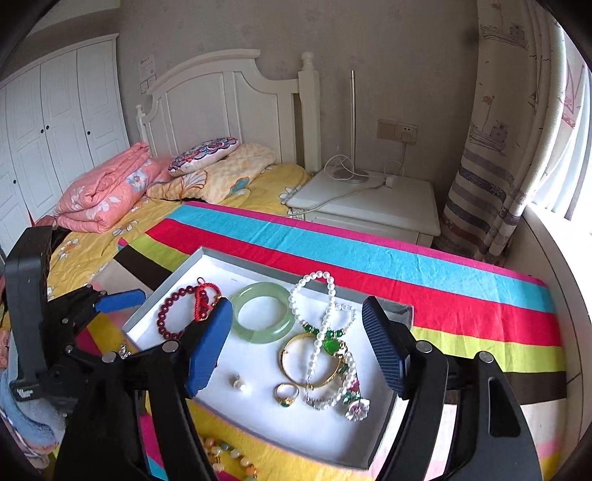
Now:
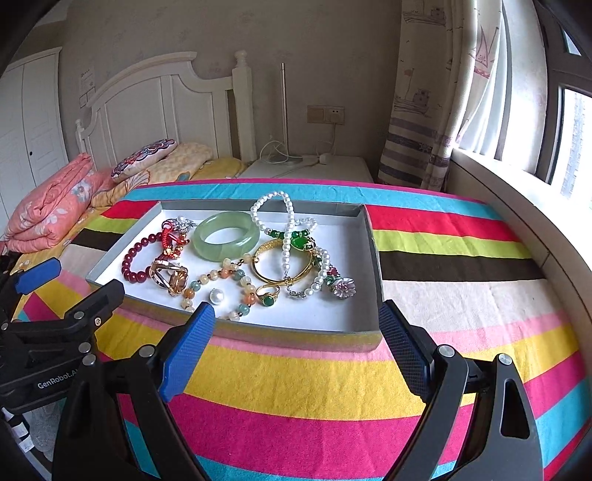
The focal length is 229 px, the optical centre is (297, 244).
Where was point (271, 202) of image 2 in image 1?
[314, 283]
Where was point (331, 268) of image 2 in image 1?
[354, 381]
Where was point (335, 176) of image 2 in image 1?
[399, 205]
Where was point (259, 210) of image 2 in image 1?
[301, 289]
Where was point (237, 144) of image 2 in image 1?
[301, 151]
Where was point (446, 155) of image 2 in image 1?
[517, 214]
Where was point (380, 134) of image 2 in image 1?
[452, 161]
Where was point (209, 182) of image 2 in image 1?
[260, 217]
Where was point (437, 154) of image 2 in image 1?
[509, 210]
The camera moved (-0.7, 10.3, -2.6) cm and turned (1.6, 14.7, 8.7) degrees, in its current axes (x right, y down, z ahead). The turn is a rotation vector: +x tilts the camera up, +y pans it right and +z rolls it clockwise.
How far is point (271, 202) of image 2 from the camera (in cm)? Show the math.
Match in image 1: (314, 283)
Lens distortion: small
With the camera's turn undone = (314, 283) rotated by (-1.6, -14.7, -8.7) degrees = (261, 292)
Parallax in y = 292 - 202 = 90 px
Pixels from centre = 292 - 244 = 48 px
Depth = (focal length * move down - pixels from centre * move ahead) / parallax = (229 * 10.3 - 48 * (-2.6)) / 90 = (2358.7 - (-124.8)) / 90 = 2483.5 / 90 = 27.6 cm
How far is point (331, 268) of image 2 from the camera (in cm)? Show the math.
Match in image 1: (354, 381)
Lens distortion: too large to triangulate
Depth ≈ 21.1 cm
